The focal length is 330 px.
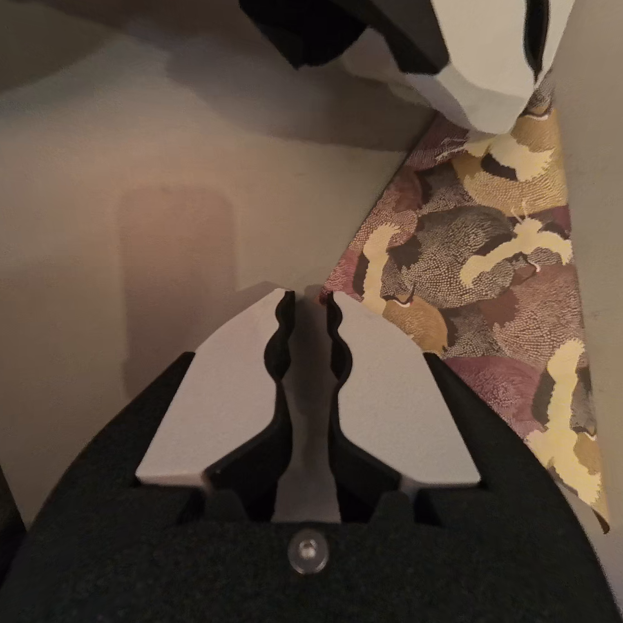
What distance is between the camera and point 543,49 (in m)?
0.093

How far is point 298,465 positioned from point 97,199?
0.151 metres

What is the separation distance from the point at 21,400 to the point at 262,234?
0.143m

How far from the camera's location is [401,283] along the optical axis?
138 mm

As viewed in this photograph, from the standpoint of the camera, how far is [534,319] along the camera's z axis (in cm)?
11.4

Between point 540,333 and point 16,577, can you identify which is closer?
point 16,577

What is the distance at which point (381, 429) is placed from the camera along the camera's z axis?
0.071 m

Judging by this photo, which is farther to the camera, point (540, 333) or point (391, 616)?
point (540, 333)

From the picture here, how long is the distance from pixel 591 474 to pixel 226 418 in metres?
0.121

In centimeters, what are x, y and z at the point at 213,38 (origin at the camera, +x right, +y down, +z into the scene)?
(-4.0, -11.2, 14.0)

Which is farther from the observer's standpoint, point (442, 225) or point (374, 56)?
point (442, 225)

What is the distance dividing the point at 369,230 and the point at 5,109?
0.551ft

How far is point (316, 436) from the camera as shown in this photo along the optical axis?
0.151m

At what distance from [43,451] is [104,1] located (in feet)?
0.667

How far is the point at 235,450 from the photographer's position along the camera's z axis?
66 mm

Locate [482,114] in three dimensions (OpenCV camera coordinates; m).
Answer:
(0.051, -0.058, 0.099)

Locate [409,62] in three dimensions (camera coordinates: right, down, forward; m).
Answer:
(0.023, -0.058, 0.080)

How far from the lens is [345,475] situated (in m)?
0.072

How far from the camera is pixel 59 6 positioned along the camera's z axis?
0.143 metres

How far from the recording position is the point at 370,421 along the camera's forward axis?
0.240 ft

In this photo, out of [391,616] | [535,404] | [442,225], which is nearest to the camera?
[391,616]

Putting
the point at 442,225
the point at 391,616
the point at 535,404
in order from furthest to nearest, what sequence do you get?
1. the point at 442,225
2. the point at 535,404
3. the point at 391,616

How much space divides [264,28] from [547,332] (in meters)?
0.126
